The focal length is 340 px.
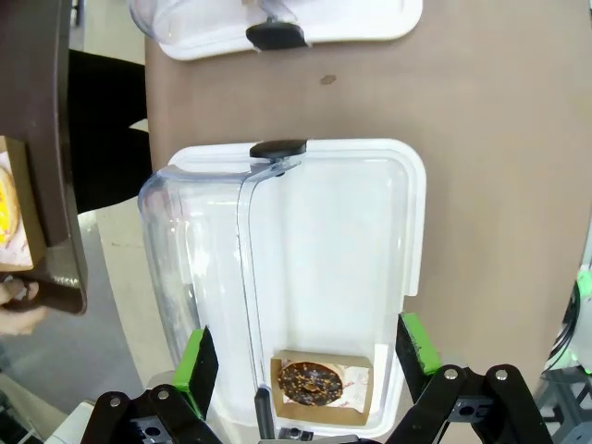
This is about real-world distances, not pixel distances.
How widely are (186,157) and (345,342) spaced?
0.32 meters

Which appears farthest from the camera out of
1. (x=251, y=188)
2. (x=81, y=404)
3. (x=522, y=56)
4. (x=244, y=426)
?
(x=81, y=404)

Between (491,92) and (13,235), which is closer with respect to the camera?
(13,235)

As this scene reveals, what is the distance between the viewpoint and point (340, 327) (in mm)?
430

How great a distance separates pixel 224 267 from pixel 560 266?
1.384ft

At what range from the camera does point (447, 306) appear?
0.40 meters

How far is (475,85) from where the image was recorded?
1.019 ft

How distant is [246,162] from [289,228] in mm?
95

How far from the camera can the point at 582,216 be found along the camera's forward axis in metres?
0.32

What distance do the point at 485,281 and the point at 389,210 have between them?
0.529 ft

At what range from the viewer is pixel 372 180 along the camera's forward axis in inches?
14.31

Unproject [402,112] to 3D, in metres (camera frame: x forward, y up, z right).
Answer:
(0.339, 0.125, 0.117)

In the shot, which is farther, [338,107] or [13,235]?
[338,107]

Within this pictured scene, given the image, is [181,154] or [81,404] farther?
[81,404]

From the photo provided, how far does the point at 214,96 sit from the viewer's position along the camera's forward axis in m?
0.38

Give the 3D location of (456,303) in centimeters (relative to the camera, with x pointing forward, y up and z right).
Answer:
(39.3, -10.0, 20.9)

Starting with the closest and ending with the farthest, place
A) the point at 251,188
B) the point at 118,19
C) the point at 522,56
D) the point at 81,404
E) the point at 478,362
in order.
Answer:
the point at 251,188
the point at 522,56
the point at 478,362
the point at 118,19
the point at 81,404

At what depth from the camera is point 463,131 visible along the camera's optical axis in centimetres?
33.0

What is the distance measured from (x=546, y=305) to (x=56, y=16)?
66.2 cm

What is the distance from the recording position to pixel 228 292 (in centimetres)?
23.2

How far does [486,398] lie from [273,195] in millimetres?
335

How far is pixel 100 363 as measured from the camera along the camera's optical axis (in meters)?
1.92

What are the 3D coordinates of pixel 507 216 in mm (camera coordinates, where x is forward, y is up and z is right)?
(347, 12, 255)
